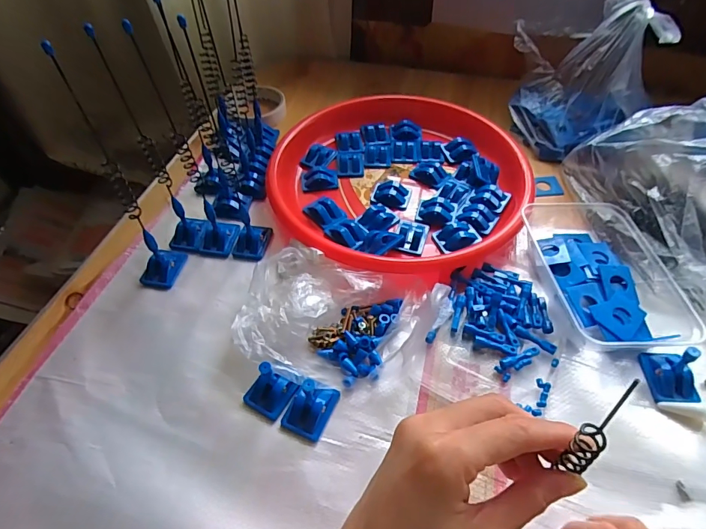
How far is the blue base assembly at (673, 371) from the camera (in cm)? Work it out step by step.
Endpoints: (638, 356), (699, 356)
True span ≈ 4.9 cm
Span in pixels = 699 - 638 = 61 px
Focal length ≈ 420 px
Distance from the camera = focal length × true span / span in pixels = 420 × 4.9 / 61 = 33.7 cm
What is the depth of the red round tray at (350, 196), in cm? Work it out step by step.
Endpoints: (266, 187), (535, 187)
True span ≈ 31.9 cm
Span in pixels = 535 - 266 = 269 px
Distance from the camera = focal length × true span / span in pixels = 420 × 31.9 / 269 = 49.8 cm
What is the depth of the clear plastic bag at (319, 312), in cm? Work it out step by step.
Endpoints: (247, 289), (418, 344)
True span ≈ 16.3 cm
Span in pixels = √((418 - 247)² + (344 - 289)²) = 180 px
Distance from the camera = focal length × true span / span in pixels = 420 × 16.3 / 180 = 38.0 cm
